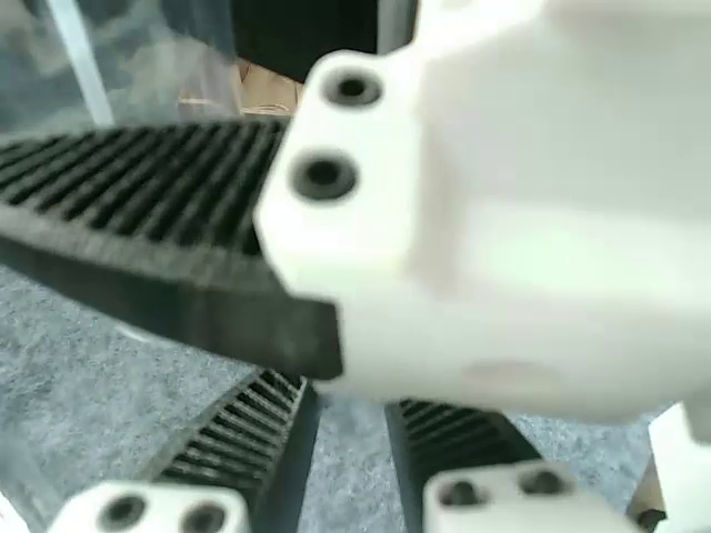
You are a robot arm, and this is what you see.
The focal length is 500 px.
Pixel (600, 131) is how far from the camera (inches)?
I'd say 2.0 in.
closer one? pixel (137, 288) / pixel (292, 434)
Pixel (137, 288), by the look of it.
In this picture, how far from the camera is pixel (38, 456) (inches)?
7.5 in from the camera.
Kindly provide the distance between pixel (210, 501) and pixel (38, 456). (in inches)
Roughly 6.2 in in a straight line.
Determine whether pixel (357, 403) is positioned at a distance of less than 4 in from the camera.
No
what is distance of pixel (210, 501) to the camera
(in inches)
2.9 in from the camera.
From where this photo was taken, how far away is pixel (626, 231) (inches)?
It's roughly 2.0 in from the lens.
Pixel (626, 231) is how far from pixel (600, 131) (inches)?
Close to 0.4 in.
